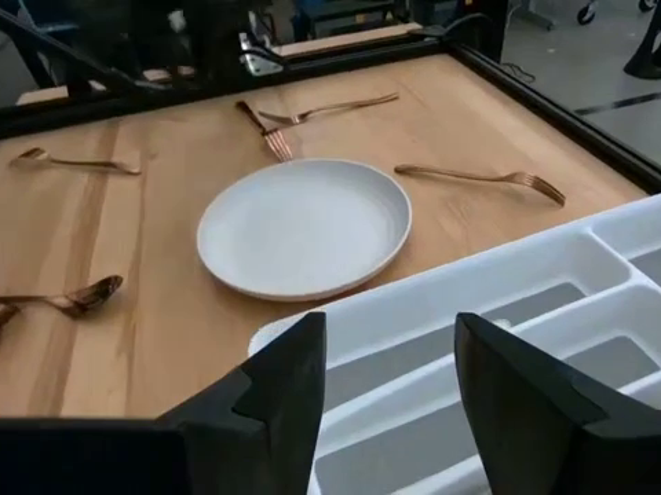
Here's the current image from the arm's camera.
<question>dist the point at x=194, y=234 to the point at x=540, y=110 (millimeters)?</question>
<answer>about 443 millimetres</answer>
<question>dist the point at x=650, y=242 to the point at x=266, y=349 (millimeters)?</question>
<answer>about 393 millimetres</answer>
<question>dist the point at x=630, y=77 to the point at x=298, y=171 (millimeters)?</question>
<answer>about 2842 millimetres</answer>
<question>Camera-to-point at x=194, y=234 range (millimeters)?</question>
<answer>about 451 millimetres</answer>
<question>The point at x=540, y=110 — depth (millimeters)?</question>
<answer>about 550 millimetres</answer>
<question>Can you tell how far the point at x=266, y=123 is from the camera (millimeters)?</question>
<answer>about 615 millimetres</answer>
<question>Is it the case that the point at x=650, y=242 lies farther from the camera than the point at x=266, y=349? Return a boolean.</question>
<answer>true</answer>
